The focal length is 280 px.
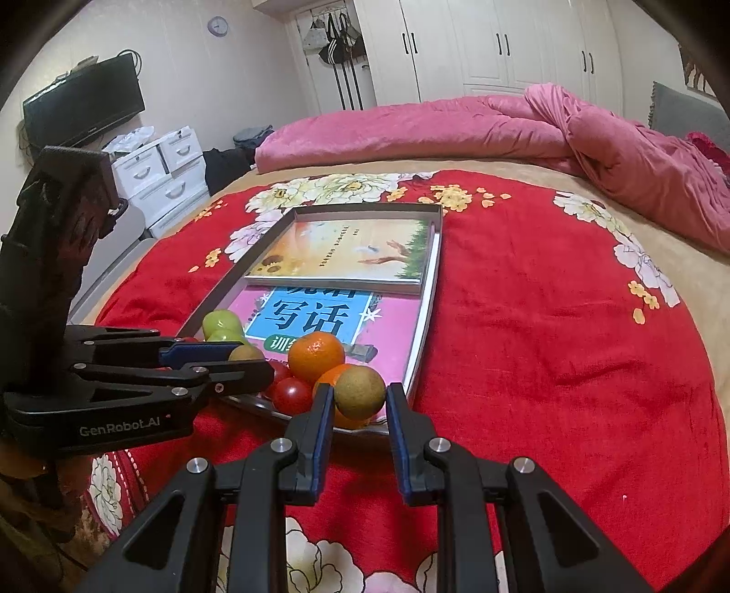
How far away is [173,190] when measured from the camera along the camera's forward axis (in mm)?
1134

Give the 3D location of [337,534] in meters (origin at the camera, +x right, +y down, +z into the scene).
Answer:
(-0.014, 0.126, 0.128)

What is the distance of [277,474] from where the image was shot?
2.66 inches

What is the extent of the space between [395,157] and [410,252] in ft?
1.526

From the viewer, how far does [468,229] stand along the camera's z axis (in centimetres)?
31.8

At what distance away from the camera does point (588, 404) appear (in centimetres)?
14.8

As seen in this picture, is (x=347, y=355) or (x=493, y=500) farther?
(x=347, y=355)

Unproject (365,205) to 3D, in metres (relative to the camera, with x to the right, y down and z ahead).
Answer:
(0.005, -0.158, 0.368)

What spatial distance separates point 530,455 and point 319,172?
71.8cm

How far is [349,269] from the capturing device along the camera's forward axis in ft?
0.940

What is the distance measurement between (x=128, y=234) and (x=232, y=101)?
1.650 metres

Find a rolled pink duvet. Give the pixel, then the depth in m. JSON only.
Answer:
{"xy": [411, 128], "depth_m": 0.587}

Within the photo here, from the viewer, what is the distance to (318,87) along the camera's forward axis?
7.948 ft

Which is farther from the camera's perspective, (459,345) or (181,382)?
(459,345)

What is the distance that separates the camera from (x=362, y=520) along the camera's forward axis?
132 millimetres

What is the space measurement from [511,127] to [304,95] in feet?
10.324

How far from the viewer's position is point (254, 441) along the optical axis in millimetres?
181

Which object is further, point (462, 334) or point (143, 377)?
point (462, 334)

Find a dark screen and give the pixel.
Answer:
[82, 112]
